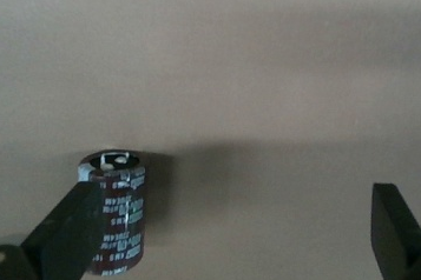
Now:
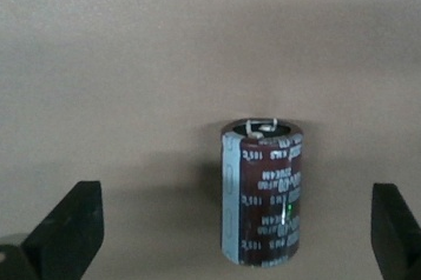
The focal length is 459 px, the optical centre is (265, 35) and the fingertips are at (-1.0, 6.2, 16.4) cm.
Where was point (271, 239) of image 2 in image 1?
[112, 253]
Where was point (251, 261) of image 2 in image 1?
[97, 270]
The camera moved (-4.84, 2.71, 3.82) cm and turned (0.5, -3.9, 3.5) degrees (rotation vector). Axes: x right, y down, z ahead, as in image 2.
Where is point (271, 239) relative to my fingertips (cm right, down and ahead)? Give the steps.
In image 1: (112, 253)
Lens distortion: small
With the camera's turn undone = (112, 253) rotated by (-0.5, 3.9, -3.5) degrees = (159, 262)
Parallax in x = 159 − 271 = -112 px
Pixels from centre = 159 − 265 = -106 px
Depth = (focal length × move right − pixels from centre × move ahead) ÷ parallax = (459 × (-4.84) − (-106) × 3.82) ÷ (-112) = (-2221.56 − (-404.92)) ÷ (-112) = -1816.64 ÷ (-112) = 16.2 cm
Right of the camera = (x − centre x) × depth ÷ focal length = (271 − 265) × 16.2 ÷ 459 = 0.2 cm
Down from the camera = (y − centre y) × depth ÷ focal length = (239 − 35) × 16.2 ÷ 459 = 7.2 cm
From the fingertips = (right, down, depth) − fingertips = (0.2, 7.2, 16.2) − (-1.0, 6.2, 16.4) = (1.2, 1.0, -0.2) cm
Between the fingers? maybe
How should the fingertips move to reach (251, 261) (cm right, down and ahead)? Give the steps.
In image 1: (97, 270)
Lens distortion: small
With the camera's turn undone = (97, 270) rotated by (-0.5, 3.9, -3.5) degrees = (145, 279)
Parallax in x = 145 − 251 = -106 px
Pixels from centre = 145 − 265 = -120 px
Depth = (focal length × move right − pixels from centre × move ahead) ÷ parallax = (459 × (-4.84) − (-120) × 3.82) ÷ (-106) = (-2221.56 − (-458.4)) ÷ (-106) = -1763.16 ÷ (-106) = 16.6 cm
Right of the camera = (x − centre x) × depth ÷ focal length = (251 − 265) × 16.6 ÷ 459 = -0.5 cm
Down from the camera = (y − centre y) × depth ÷ focal length = (261 − 35) × 16.6 ÷ 459 = 8.2 cm
From the fingertips = (right, down, depth) − fingertips = (-0.5, 8.2, 16.6) − (-1.0, 6.2, 16.4) = (0.5, 2.0, 0.2) cm
Between the fingers? no
